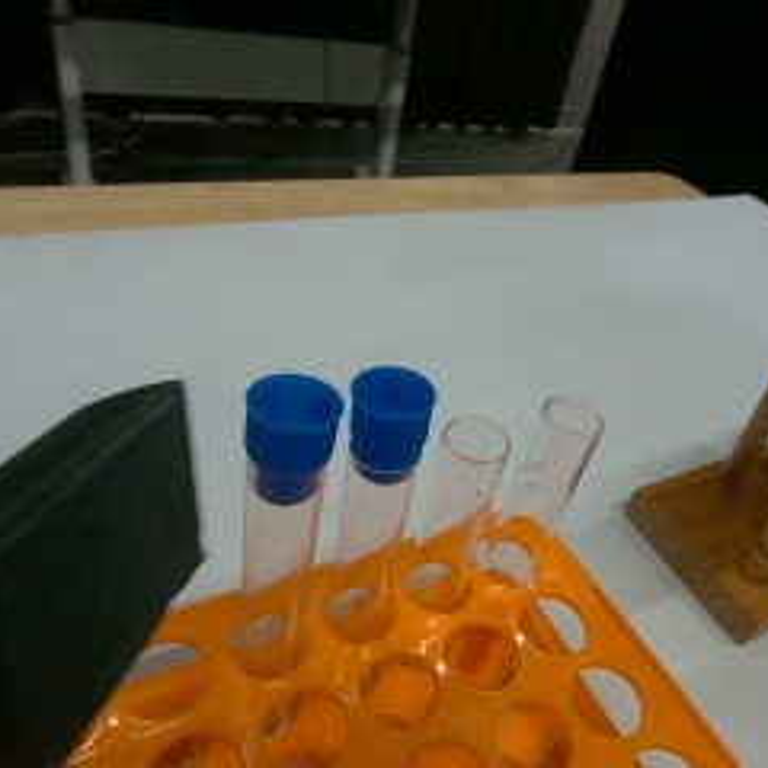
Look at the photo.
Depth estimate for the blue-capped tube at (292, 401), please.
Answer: 12.0 cm
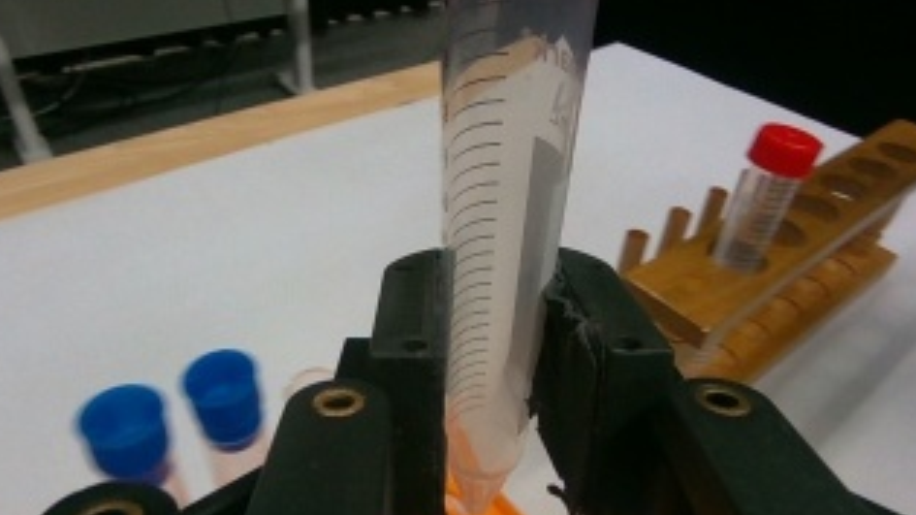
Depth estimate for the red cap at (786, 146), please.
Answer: 20.4 cm
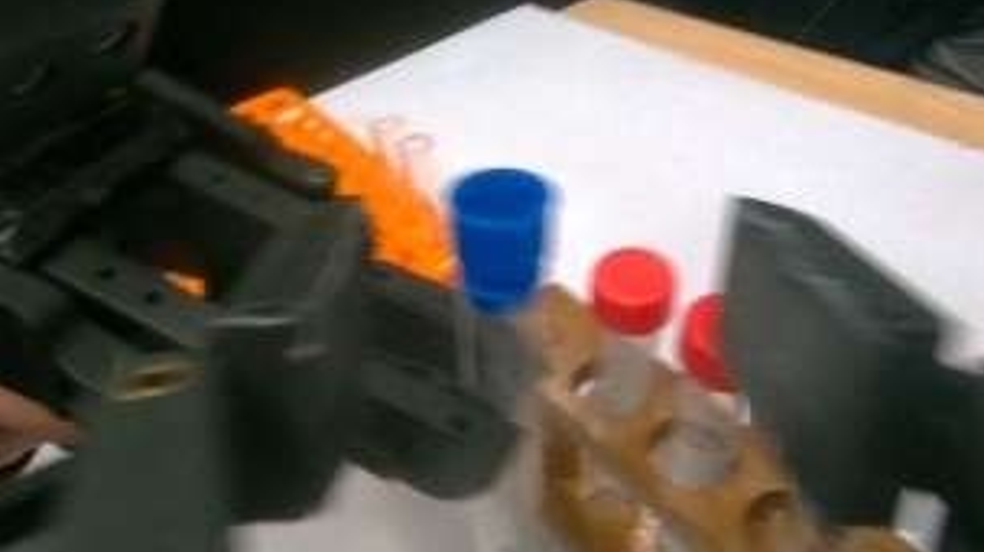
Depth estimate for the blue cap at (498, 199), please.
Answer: 11.1 cm
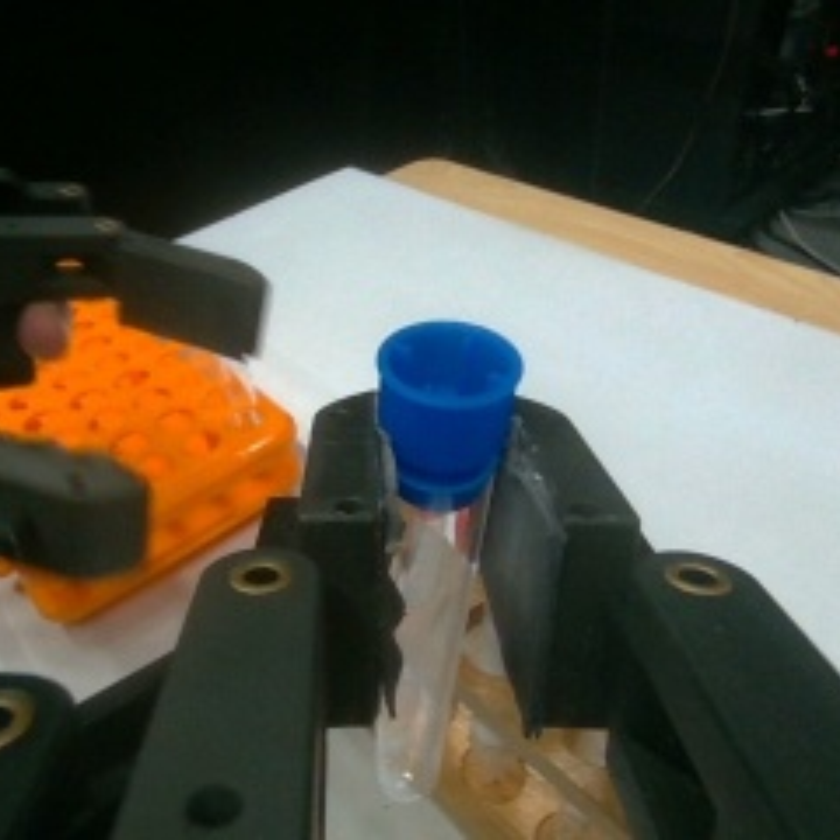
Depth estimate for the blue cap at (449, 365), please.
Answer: 7.7 cm
